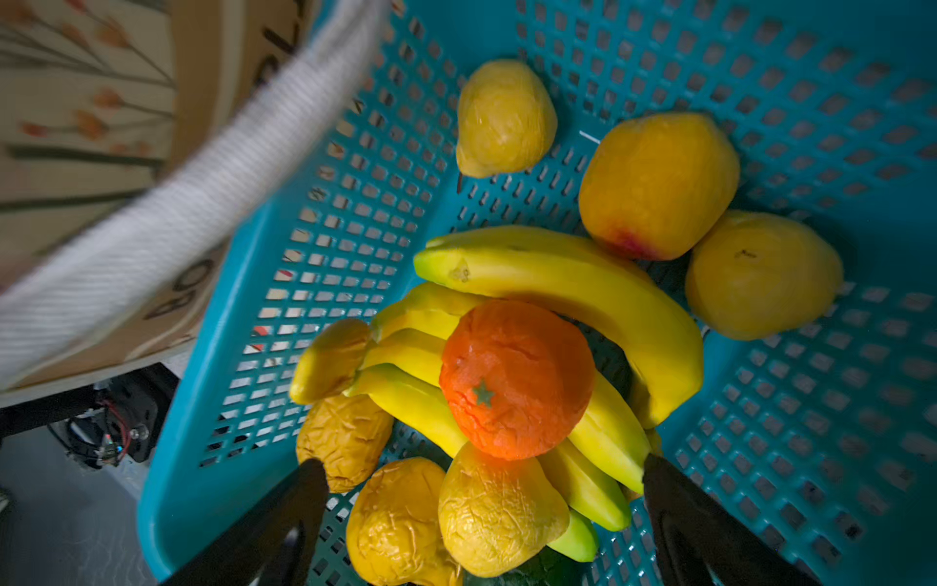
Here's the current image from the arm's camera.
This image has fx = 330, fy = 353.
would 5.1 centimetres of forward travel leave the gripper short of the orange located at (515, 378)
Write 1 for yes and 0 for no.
0
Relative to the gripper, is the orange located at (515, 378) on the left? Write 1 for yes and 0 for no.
0
